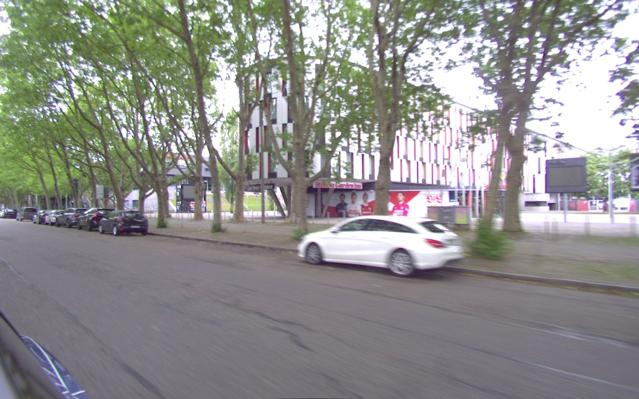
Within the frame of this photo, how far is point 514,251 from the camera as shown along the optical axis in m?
9.26

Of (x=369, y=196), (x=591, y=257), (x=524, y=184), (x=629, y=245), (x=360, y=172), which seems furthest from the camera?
(x=524, y=184)

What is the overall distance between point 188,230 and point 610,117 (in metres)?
26.5

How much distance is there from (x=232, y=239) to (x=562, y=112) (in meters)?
20.7

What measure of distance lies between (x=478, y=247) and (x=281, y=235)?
35.6 feet

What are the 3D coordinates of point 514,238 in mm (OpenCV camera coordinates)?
(5761, 1115, 9579)

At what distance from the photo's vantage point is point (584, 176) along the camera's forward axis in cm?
2683

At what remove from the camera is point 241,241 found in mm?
16108

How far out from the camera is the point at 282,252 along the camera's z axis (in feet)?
41.7

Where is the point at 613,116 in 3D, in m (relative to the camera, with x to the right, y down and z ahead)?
(14.42, -3.84, 16.03)

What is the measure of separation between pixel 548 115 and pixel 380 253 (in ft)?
41.7

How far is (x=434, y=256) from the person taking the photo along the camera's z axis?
7113mm

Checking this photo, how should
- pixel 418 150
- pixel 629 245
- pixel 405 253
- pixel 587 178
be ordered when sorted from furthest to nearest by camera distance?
pixel 418 150 → pixel 587 178 → pixel 629 245 → pixel 405 253

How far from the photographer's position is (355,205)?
43.4 m

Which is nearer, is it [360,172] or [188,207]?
[360,172]

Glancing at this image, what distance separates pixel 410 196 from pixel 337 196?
9.53 m

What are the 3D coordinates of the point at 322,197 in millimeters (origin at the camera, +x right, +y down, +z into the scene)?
(1094, -93, 46620)

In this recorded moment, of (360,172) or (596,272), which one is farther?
(360,172)

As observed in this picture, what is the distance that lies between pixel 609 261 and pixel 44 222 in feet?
137

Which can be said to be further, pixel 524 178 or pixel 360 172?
pixel 524 178

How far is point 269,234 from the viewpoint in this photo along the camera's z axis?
757 inches

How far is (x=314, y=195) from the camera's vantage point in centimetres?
4766

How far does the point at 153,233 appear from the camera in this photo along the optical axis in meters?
22.1
